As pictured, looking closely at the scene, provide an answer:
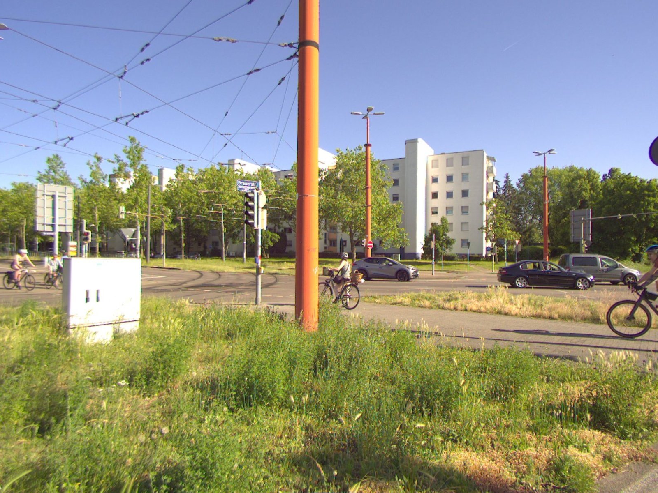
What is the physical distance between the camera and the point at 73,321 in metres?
6.45

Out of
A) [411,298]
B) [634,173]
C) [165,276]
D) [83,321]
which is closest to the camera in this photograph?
[83,321]

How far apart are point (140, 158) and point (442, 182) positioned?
49.3 meters

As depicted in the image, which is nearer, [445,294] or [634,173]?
[445,294]

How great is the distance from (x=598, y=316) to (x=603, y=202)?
58.7m

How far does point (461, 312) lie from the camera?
10.5 metres

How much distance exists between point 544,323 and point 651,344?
217 centimetres

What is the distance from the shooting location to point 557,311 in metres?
10.4

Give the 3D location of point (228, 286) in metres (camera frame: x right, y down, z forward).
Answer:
(-4.96, 1.88, 20.02)

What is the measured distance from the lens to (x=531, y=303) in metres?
11.1

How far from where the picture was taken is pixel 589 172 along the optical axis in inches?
2954

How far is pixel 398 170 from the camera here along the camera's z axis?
3007 inches

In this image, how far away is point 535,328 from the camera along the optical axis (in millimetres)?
8332

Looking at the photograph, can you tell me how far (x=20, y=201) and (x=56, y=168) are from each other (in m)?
13.3

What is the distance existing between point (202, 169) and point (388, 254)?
3239 cm

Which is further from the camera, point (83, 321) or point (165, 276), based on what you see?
point (165, 276)

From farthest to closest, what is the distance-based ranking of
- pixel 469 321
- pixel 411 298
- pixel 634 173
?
pixel 634 173 → pixel 411 298 → pixel 469 321

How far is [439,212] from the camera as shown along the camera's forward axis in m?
72.7

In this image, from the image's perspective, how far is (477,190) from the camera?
69662mm

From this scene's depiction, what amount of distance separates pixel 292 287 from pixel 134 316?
3813 mm

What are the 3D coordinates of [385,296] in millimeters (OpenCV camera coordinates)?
(1935, 1657, 13820)

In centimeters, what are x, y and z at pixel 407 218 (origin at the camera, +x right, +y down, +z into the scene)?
(1379, -471, 7109)

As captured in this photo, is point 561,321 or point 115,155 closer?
point 561,321
